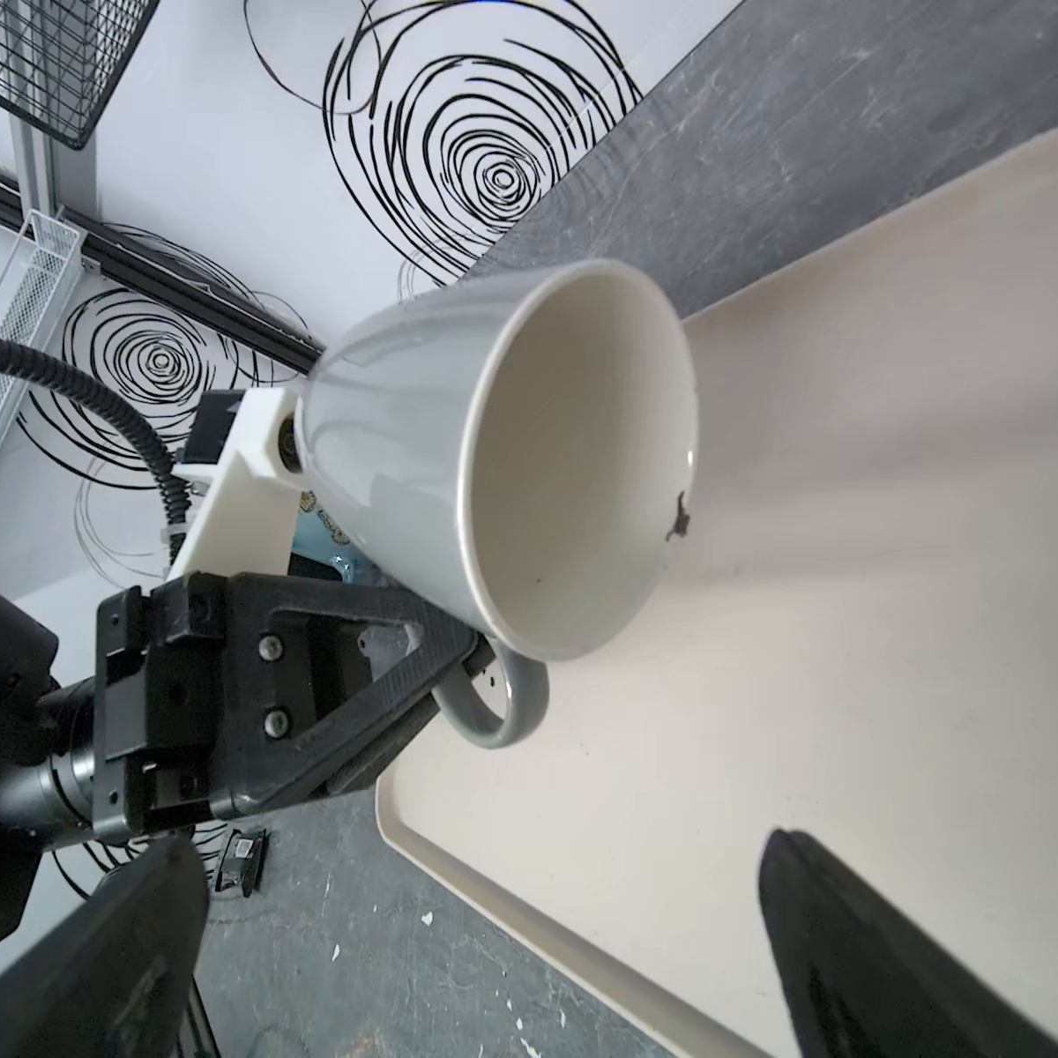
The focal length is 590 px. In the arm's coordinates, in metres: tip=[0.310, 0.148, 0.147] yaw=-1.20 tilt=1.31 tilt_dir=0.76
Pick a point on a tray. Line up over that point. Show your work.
Tray: at (937, 641)
Going straight down, the gripper lands at: (901, 924)
Offset right in the picture ≈ 0.035 m
Offset up in the picture ≈ 0.063 m
Picture right, in the arm's axes = (cos(yaw), sin(yaw)) = (cos(-1.20), sin(-1.20)) = (0.362, -0.932)
Picture up, in the arm's axes = (-sin(yaw), cos(yaw)) = (0.932, 0.362)
Move = offset right × picture right + offset up × picture up = 0.035 × (0.362, -0.932) + 0.063 × (0.932, 0.362) = (0.071, -0.010) m
Target = tip + move = (0.310, 0.148) + (0.071, -0.010) = (0.381, 0.138) m
Distance to move = √(0.071² + (-0.010)²) = 0.072 m
Already lined up (within 0.02 m)? 0.072 ≥ 0.02, so no
